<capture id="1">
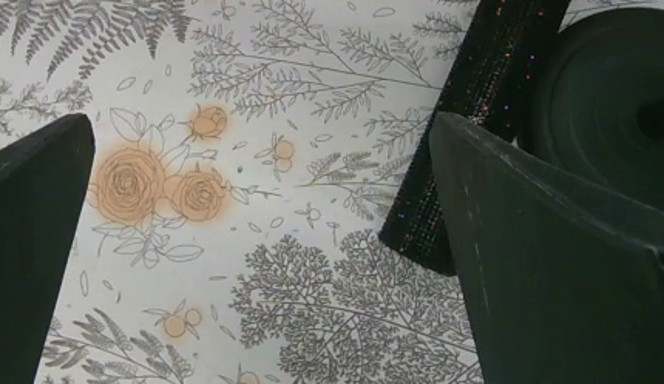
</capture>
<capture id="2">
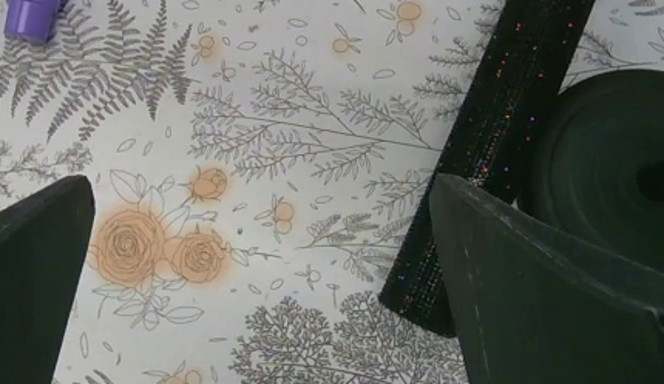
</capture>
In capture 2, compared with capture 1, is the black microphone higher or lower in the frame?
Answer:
Lower
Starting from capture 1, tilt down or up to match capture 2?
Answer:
Up
